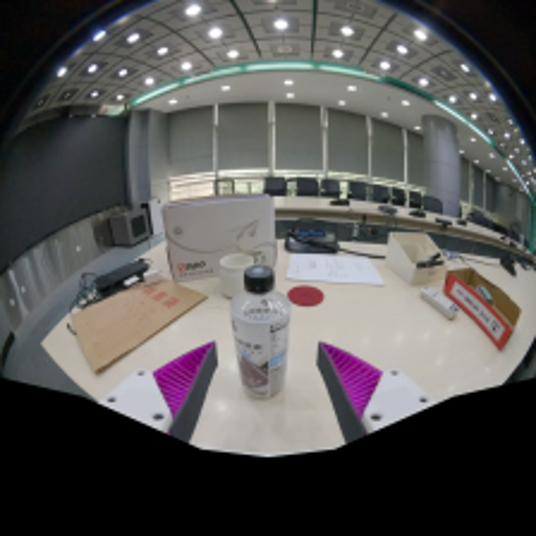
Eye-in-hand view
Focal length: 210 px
Q1. Relative to the small red disc at 305,297, does the bottle at 259,314 belong to the background or the foreground of the shot?
A1. The foreground

Q2. With a depth crop keeping only points farther than some threshold, which of the white cup at 235,281 or the bottle at 259,314 could be kept while the other is removed?
A2. The white cup

